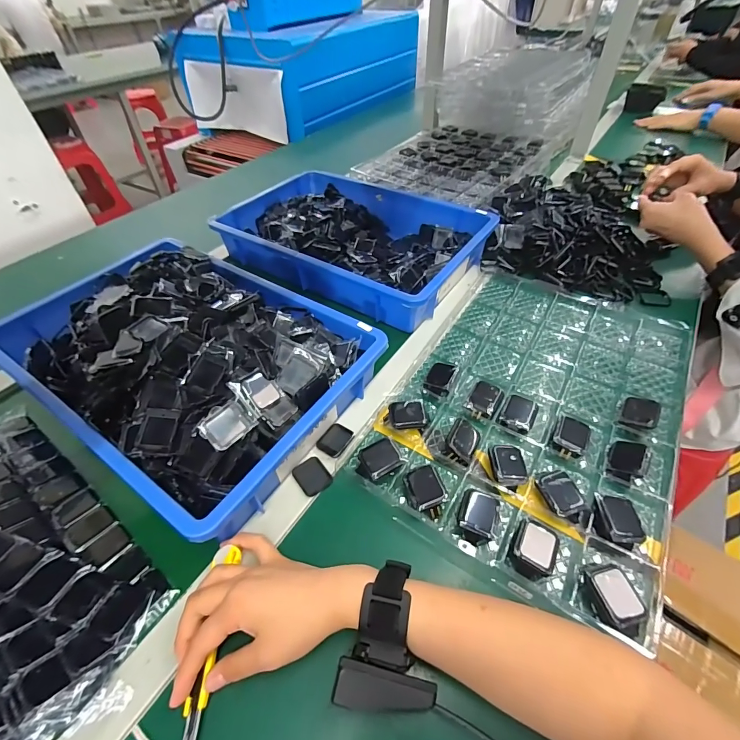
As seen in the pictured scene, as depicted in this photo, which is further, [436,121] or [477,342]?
[436,121]

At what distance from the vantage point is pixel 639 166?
0.92 meters

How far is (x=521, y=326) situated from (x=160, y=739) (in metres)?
0.57

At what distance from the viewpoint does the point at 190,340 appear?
1.317 feet

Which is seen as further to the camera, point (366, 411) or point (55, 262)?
point (55, 262)

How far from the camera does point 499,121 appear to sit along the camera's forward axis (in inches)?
38.92

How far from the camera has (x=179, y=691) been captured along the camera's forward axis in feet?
0.90

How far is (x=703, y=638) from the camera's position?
568 mm

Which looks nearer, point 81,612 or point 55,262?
point 81,612

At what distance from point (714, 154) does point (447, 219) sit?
937 mm

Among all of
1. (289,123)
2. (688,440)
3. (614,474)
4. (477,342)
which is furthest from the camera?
(289,123)

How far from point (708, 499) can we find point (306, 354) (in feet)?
4.59

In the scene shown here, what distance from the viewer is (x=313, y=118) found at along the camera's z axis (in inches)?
52.15

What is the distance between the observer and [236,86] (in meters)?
1.39

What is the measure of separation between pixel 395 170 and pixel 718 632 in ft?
3.32

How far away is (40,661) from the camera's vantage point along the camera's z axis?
28.5 centimetres

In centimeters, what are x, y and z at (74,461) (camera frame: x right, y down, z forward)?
(-34.0, 10.5, 42.9)

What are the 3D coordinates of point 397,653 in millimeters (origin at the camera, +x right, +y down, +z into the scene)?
(20, 205, 271)

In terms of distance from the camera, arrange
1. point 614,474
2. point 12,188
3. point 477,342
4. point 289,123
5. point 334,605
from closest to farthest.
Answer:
point 334,605 → point 614,474 → point 477,342 → point 12,188 → point 289,123

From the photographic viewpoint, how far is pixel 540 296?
590mm

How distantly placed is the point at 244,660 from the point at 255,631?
0.074 ft

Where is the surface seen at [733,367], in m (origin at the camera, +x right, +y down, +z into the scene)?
(0.536, -0.004, 0.550)

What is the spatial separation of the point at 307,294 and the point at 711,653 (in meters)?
0.82
